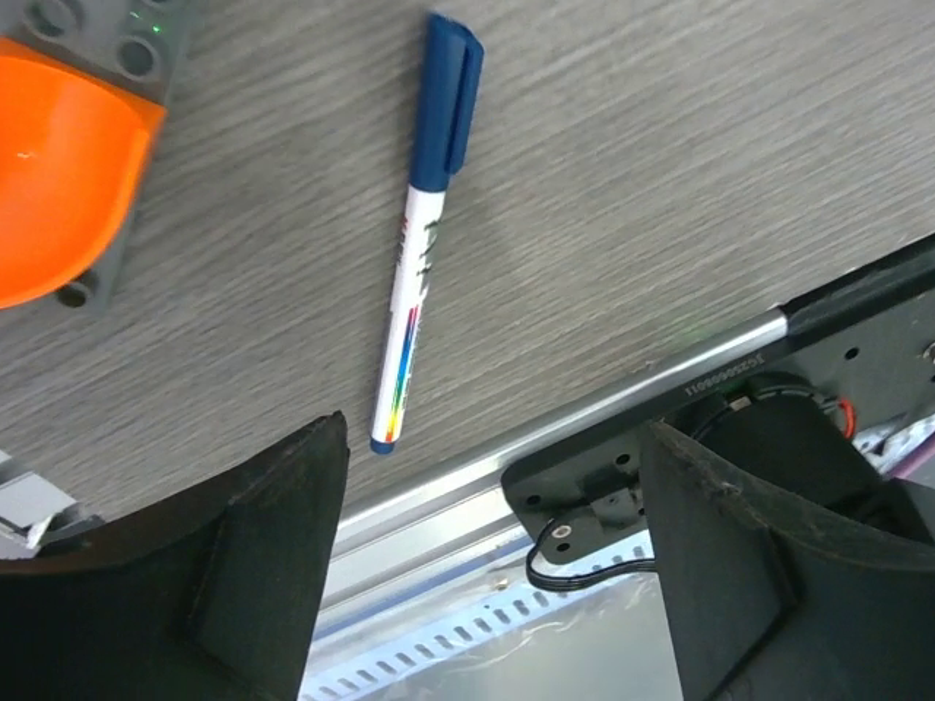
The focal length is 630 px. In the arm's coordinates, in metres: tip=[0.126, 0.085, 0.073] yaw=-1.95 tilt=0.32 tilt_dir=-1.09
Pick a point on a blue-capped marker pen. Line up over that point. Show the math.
Blue-capped marker pen: at (417, 263)
Spot straight below the gripper: (450, 289)
Gap right in the picture ≈ -0.011 m
Gap up in the picture ≈ 0.017 m
Picture right, in the arm's axes = (cos(yaw), sin(yaw)) = (cos(-1.95), sin(-1.95)) = (-0.370, -0.929)
Picture up, in the arm's axes = (-sin(yaw), cos(yaw)) = (0.929, -0.370)
Move = gap right × picture right + gap up × picture up = -0.011 × (-0.370, -0.929) + 0.017 × (0.929, -0.370) = (0.020, 0.004) m
Target = tip + move = (0.126, 0.085) + (0.020, 0.004) = (0.146, 0.089) m
Length of the move = √(0.020² + 0.004²) = 0.02040 m
Lined up before moving (within 0.02 m)? 0.02040 ≥ 0.02, so no
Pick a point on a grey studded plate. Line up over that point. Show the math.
Grey studded plate: at (139, 35)
Spot straight below the gripper: (450, 289)
Gap right in the picture ≈ -0.066 m
Gap up in the picture ≈ 0.079 m
Picture right, in the arm's axes = (cos(yaw), sin(yaw)) = (cos(-1.95), sin(-1.95)) = (-0.370, -0.929)
Picture up, in the arm's axes = (-sin(yaw), cos(yaw)) = (0.929, -0.370)
Move = gap right × picture right + gap up × picture up = -0.066 × (-0.370, -0.929) + 0.079 × (0.929, -0.370) = (0.098, 0.032) m
Target = tip + move = (0.126, 0.085) + (0.098, 0.032) = (0.224, 0.117) m
Length of the move = √(0.098² + 0.032²) = 0.103 m
Lined up before moving (within 0.02 m)? 0.103 ≥ 0.02, so no
